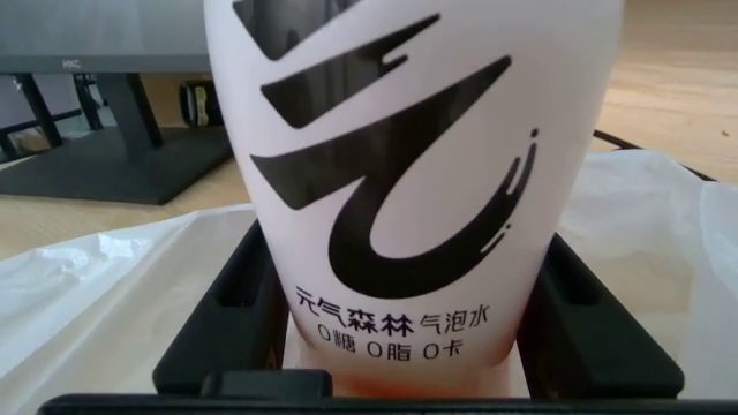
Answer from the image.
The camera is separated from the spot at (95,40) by 13.9 inches.
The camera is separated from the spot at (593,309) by 3.0 inches.
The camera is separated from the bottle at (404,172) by 2.2 inches.
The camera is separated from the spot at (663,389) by 2.5 inches.
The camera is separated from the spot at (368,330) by 2.8 inches.
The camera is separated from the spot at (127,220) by 12.8 inches.
